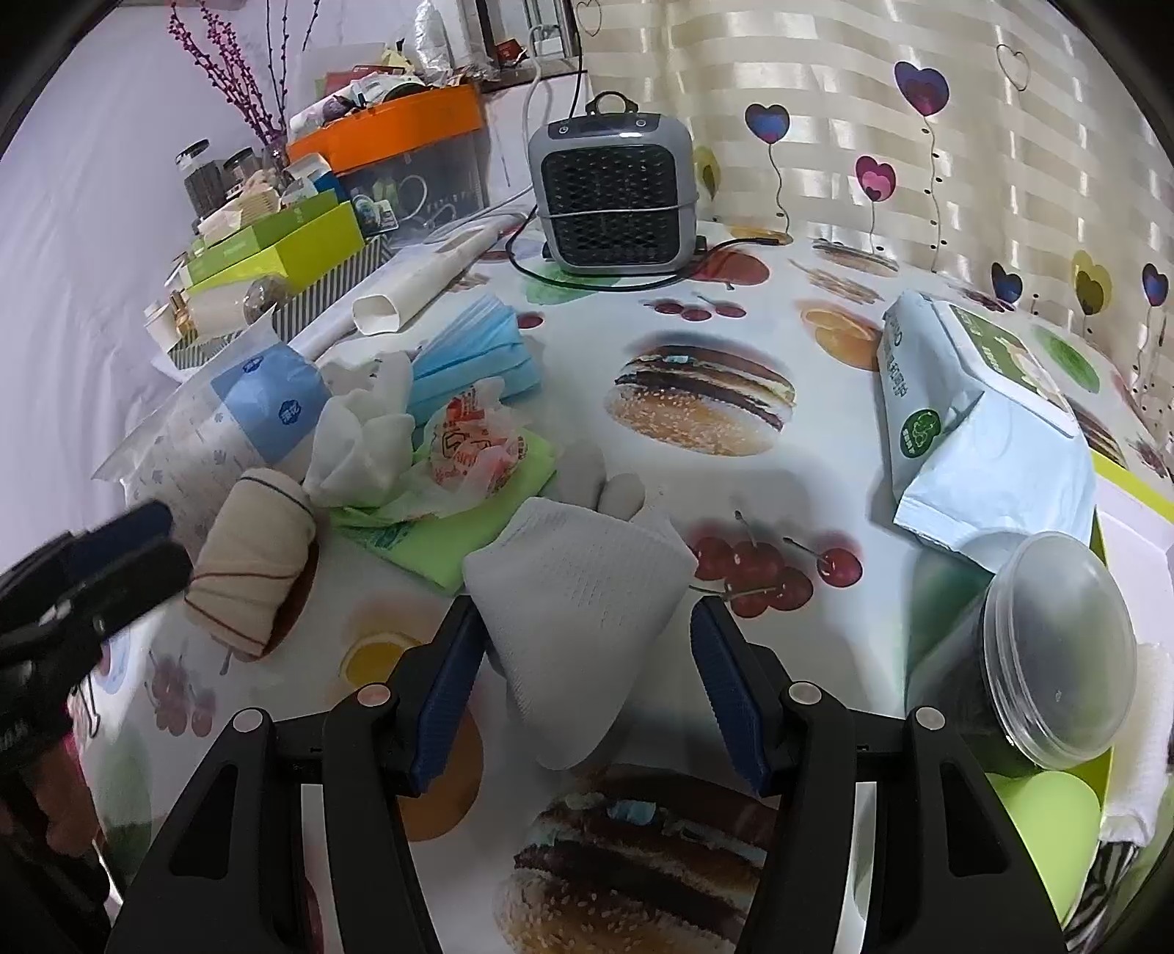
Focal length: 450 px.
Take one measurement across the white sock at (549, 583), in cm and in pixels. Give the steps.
Real span ≈ 5.5 cm
Edges: (499, 535), (642, 672)
Apparent span = √((642 − 499)² + (672 − 535)²) = 198 px
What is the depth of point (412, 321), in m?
0.329
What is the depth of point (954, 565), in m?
0.138
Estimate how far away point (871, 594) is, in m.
0.140
